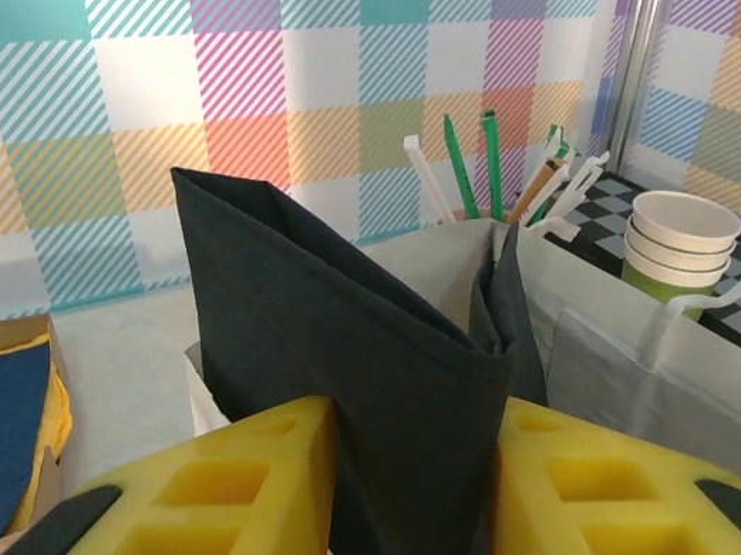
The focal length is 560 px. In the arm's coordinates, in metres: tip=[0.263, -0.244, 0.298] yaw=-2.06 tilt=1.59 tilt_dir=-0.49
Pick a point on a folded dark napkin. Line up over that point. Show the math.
Folded dark napkin: at (337, 342)
Going straight down, the gripper lands at: (405, 426)
Gap right in the picture ≈ -0.011 m
Gap up in the picture ≈ 0.000 m
Picture right, in the arm's axes = (cos(yaw), sin(yaw)) = (cos(-2.06), sin(-2.06)) = (-0.470, -0.883)
Picture up, in the arm's axes = (-sin(yaw), cos(yaw)) = (0.883, -0.470)
Move = gap right × picture right + gap up × picture up = -0.011 × (-0.470, -0.883) + 0.000 × (0.883, -0.470) = (0.005, 0.010) m
Target = tip + move = (0.263, -0.244) + (0.005, 0.010) = (0.268, -0.234) m
Length of the move = √(0.005² + 0.010²) = 0.011 m
Lined up before moving (within 0.02 m)? 0.011 < 0.02, so yes
